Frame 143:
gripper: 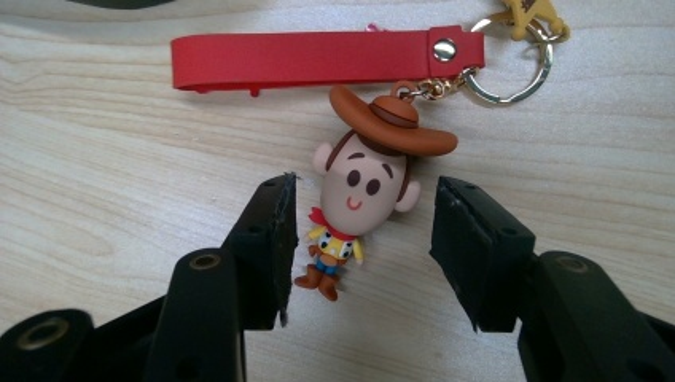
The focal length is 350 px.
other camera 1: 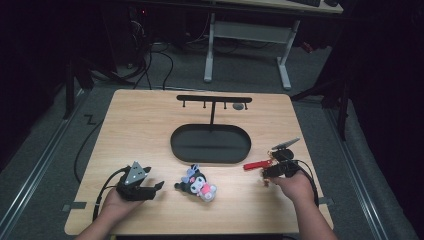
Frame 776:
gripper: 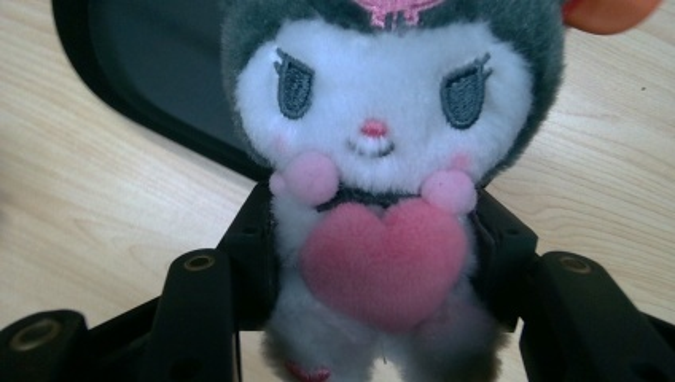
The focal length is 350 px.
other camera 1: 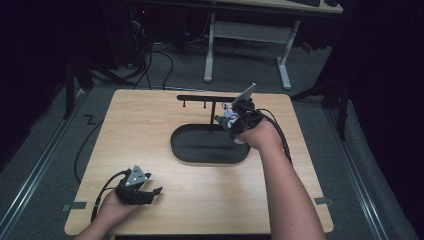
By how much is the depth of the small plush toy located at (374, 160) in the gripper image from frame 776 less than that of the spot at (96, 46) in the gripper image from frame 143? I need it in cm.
6.2 centimeters
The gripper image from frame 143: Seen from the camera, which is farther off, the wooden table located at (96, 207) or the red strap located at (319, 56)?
The wooden table
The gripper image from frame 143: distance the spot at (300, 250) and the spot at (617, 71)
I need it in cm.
12.4 centimeters
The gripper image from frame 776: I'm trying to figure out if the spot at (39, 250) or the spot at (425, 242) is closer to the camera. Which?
The spot at (425, 242)
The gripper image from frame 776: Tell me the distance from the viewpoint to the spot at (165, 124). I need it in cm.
24.1 centimeters
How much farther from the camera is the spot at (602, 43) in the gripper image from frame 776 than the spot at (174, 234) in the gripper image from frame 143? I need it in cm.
8.4 centimeters
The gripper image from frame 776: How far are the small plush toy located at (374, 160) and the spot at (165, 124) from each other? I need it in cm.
21.3 centimeters
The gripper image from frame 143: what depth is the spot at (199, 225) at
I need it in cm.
13.5 centimeters
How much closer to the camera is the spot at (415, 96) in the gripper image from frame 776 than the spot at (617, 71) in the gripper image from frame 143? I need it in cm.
4.5 centimeters
